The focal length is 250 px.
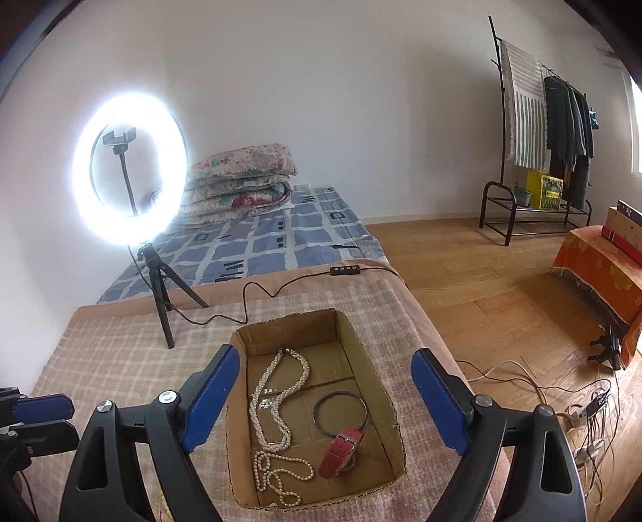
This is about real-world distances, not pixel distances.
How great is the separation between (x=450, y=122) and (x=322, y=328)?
1784mm

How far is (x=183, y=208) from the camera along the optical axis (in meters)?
1.01

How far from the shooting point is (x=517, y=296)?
0.89 m

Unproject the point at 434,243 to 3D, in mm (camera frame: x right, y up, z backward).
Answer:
(679, 218, -1388)

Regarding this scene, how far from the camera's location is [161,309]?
405 mm

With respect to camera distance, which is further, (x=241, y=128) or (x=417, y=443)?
(x=241, y=128)

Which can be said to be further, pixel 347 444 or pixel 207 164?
pixel 207 164

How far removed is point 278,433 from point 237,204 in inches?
40.40

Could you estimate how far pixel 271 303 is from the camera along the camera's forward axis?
497 millimetres

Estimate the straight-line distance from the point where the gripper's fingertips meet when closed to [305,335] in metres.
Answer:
0.26

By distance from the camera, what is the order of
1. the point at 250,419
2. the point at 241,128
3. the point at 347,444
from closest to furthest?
1. the point at 347,444
2. the point at 250,419
3. the point at 241,128

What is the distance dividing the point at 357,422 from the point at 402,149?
165.8 centimetres

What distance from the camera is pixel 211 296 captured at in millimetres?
539

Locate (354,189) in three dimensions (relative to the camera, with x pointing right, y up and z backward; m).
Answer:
(0.209, 0.601, -1.578)

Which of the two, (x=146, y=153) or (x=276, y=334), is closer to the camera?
(x=276, y=334)

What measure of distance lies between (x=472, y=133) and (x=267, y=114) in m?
1.48

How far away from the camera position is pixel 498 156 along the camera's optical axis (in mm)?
1466

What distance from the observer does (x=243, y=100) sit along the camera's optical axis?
1173 millimetres

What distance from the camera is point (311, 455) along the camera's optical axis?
0.23 m

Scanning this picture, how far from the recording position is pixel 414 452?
222 millimetres

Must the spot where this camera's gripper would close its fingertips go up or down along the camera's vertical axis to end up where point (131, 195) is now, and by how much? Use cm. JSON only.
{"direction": "up", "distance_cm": 18.1}

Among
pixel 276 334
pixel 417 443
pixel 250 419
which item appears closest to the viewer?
pixel 417 443

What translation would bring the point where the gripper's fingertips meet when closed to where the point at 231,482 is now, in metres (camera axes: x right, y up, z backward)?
(-0.087, -0.154, -0.032)

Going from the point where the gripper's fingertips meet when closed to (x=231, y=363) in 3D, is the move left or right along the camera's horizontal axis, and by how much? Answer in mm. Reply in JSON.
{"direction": "left", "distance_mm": 43}

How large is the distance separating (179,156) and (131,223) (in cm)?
15.5

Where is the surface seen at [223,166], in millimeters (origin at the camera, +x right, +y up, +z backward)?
(-438, 497, -945)

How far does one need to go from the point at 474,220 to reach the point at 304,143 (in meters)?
1.41
